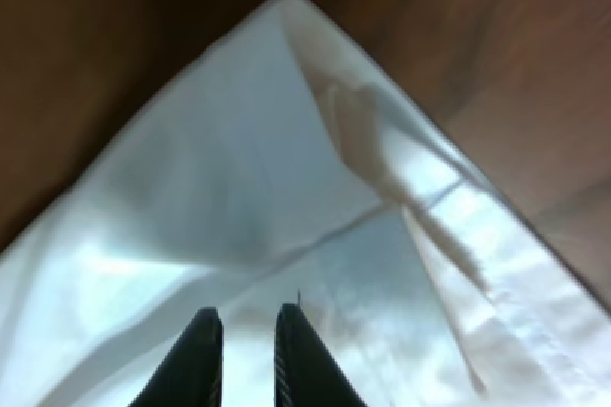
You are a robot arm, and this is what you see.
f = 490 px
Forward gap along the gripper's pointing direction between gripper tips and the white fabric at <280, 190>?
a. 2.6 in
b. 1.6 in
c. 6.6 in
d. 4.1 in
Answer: b
